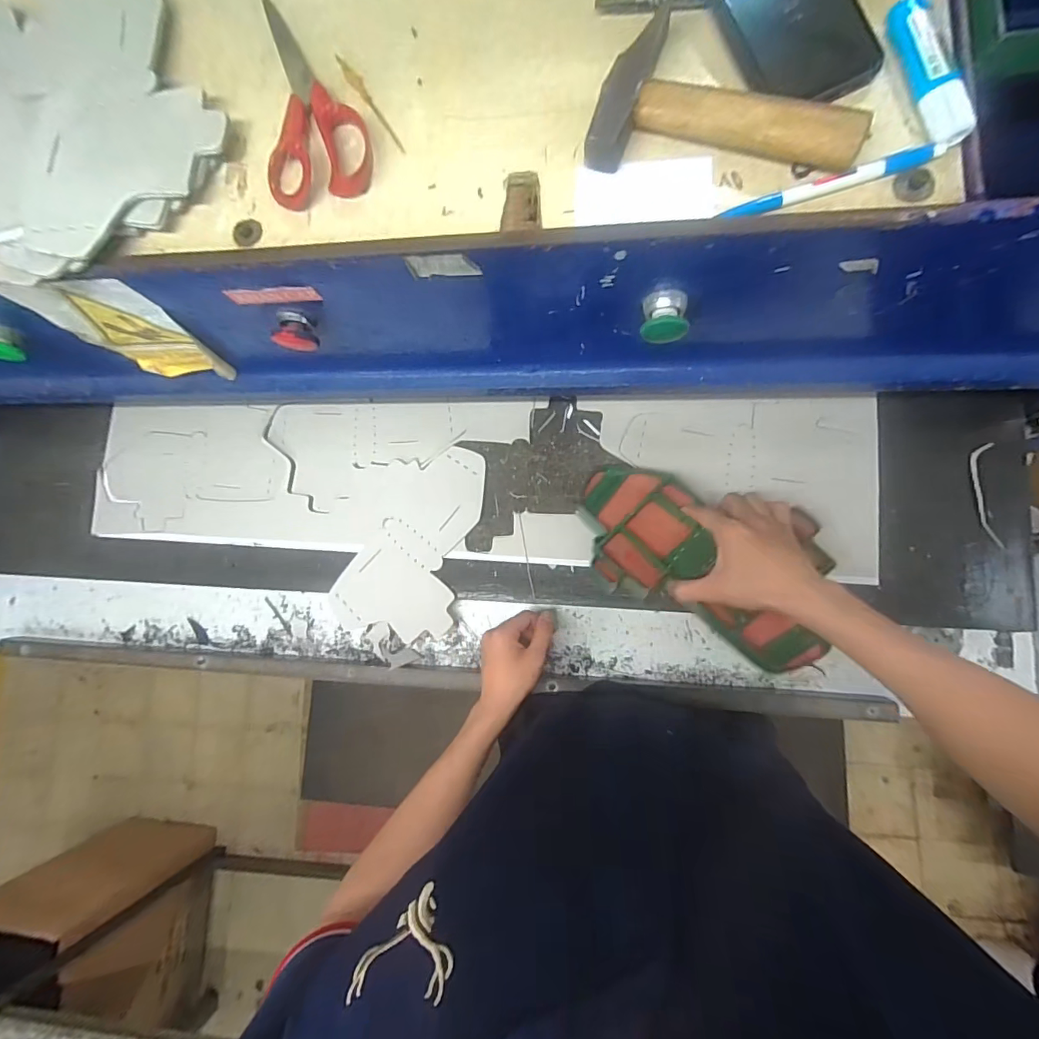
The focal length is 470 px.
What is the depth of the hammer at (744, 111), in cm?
31.0
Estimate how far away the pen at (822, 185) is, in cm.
30.2
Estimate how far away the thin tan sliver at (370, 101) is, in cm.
36.4
